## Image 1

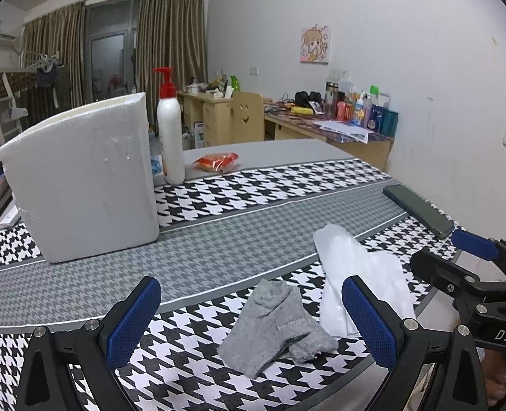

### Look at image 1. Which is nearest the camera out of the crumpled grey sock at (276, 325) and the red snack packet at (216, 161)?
crumpled grey sock

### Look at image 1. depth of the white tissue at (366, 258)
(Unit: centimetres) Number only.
21.6

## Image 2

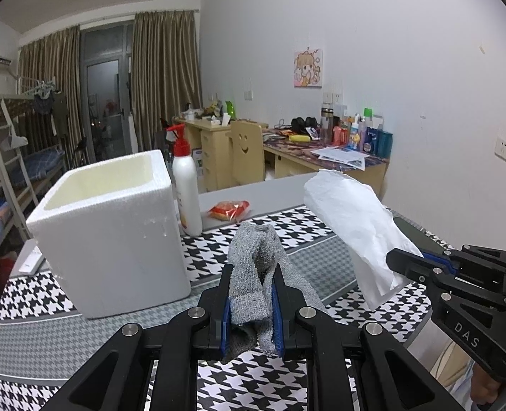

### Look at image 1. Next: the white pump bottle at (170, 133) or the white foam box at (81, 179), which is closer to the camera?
white foam box

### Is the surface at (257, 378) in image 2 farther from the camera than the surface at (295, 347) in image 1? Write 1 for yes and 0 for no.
1

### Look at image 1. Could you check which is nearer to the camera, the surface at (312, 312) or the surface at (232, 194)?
surface at (312, 312)

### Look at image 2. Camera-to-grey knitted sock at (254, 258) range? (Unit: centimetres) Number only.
10.9

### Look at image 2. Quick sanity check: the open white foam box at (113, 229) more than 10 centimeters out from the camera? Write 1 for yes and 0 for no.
1

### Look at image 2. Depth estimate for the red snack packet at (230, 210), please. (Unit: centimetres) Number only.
43.8

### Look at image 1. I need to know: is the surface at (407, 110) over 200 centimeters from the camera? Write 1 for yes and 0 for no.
0

